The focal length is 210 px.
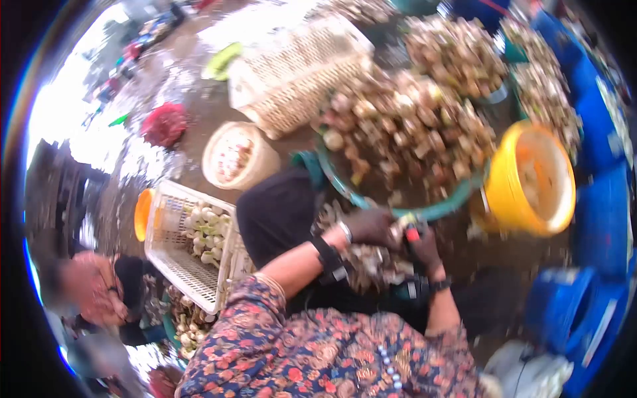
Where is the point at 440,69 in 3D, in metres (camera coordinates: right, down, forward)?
(0.383, -0.484, 0.562)

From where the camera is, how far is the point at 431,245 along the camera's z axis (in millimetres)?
380

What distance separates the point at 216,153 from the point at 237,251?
410 millimetres

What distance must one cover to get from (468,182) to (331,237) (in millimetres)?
484

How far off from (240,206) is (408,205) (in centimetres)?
47.4

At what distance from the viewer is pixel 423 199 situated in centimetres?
58.9

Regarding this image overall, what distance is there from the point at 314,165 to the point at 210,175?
403 mm

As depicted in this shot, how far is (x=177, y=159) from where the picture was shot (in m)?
1.132

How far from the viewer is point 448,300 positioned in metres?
0.332

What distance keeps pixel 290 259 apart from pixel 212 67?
143.6 centimetres

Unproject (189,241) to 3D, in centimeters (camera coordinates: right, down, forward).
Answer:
(-79.7, 22.0, 89.4)

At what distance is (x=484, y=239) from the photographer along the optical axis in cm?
61.4

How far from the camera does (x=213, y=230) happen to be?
0.822 m

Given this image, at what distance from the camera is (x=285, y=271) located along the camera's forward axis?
0.310 meters

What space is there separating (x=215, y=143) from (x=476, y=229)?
1.037 m

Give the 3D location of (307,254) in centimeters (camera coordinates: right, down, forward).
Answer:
(-4.8, 9.0, 33.8)

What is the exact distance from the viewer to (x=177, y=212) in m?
0.778

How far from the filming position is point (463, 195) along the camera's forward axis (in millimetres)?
556
